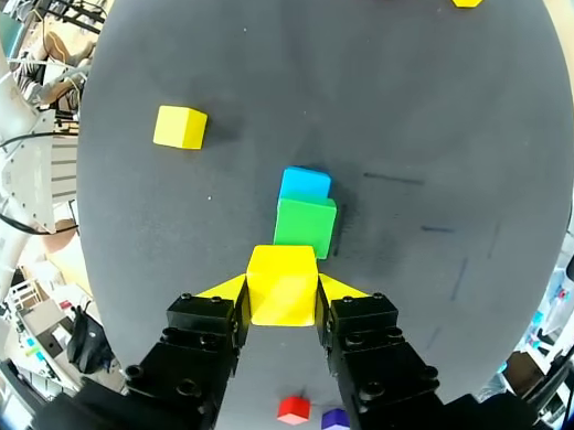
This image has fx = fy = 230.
Relative to the camera, is the small yellow cube at 280,271 farther off than point 317,151? Write 1 for yes and 0 for no.

0

Of point 438,157 and point 282,204, which one is farther from the camera?

point 438,157

I want the depth gap: how far behind point 384,129 is point 380,283?

approx. 1.1 inches

What is the distance between the camera and point 131,152?

approx. 7.6 inches

